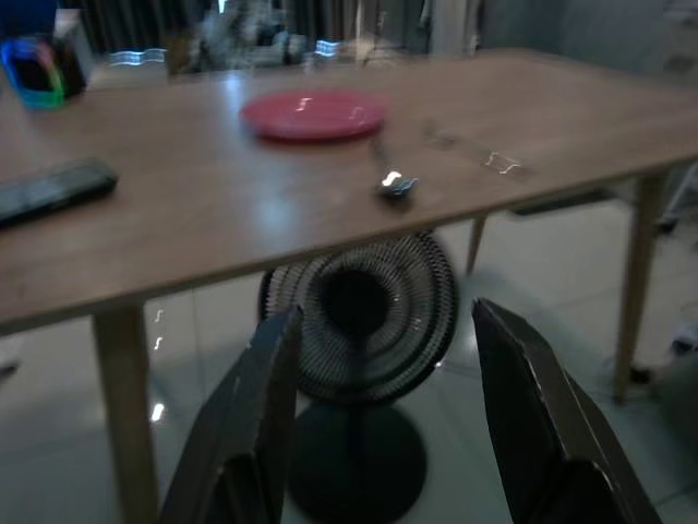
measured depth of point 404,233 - 39.5 centimetres.
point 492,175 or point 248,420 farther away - Point 492,175.
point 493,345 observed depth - 9.3 centimetres.
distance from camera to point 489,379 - 9.4 centimetres.
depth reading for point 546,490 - 6.9 centimetres.
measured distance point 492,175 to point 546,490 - 43.7 centimetres.
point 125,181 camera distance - 45.2 centimetres.
